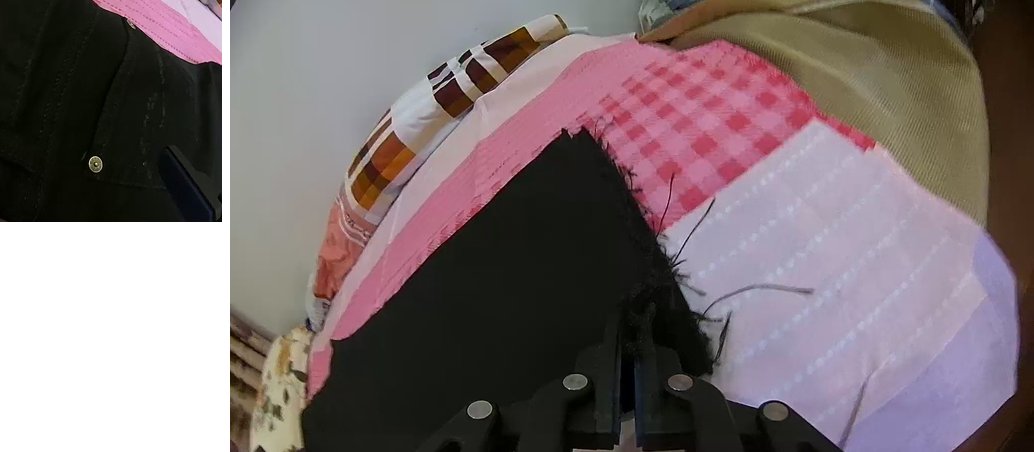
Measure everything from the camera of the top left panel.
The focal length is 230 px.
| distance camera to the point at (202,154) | 23 centimeters |
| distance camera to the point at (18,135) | 10 centimeters |
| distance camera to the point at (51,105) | 12 centimeters |
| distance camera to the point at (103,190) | 14 centimeters |
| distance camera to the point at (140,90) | 18 centimeters |
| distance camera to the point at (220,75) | 31 centimeters |
